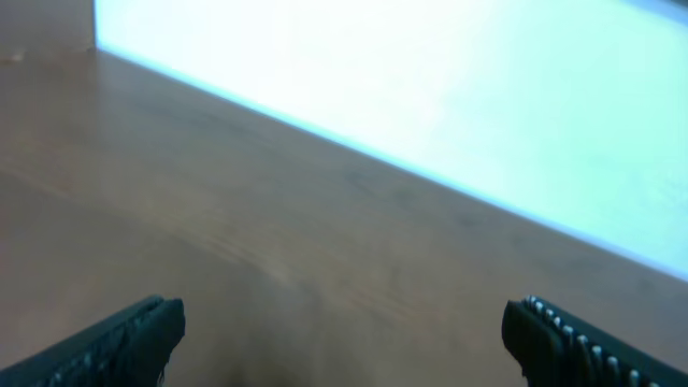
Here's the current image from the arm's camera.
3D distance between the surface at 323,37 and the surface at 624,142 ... 51.8 centimetres
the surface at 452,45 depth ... 53.6 centimetres
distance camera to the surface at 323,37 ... 55.8 centimetres
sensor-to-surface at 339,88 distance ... 59.4 centimetres
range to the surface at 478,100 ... 56.8 centimetres
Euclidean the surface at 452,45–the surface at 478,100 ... 9.8 centimetres
